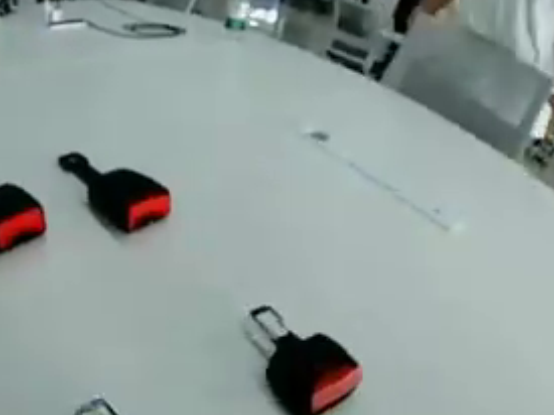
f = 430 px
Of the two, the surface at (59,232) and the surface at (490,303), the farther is the surface at (490,303).
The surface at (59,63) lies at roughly 1024 mm from the camera.
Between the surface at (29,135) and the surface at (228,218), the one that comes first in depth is the surface at (228,218).
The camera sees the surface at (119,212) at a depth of 403 mm.
